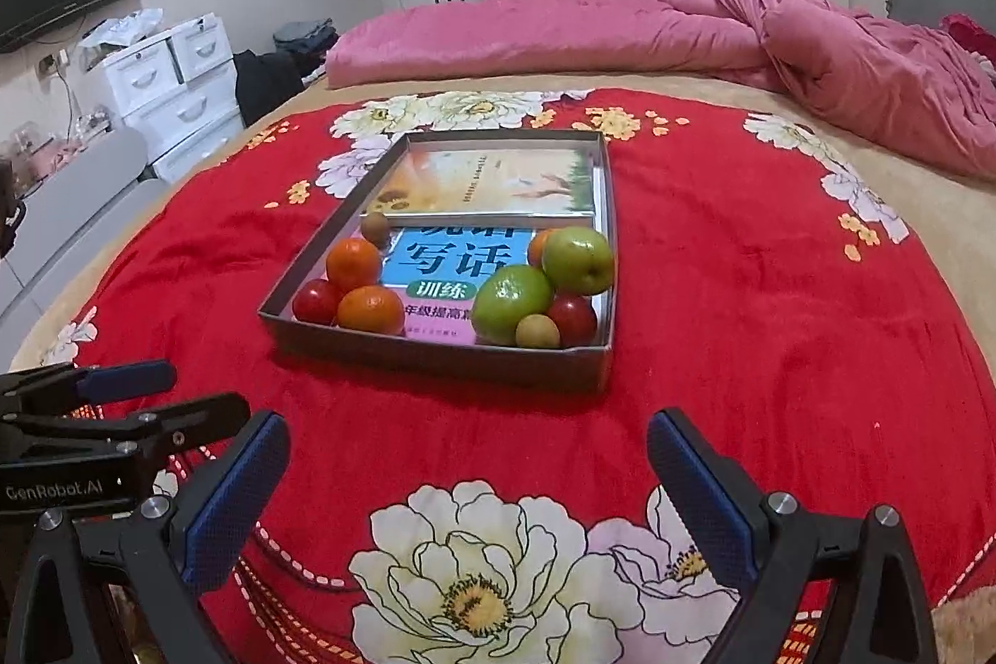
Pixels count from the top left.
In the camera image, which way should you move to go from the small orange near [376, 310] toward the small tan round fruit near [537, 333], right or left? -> right
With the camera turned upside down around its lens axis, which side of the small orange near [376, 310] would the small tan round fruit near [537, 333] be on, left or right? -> left
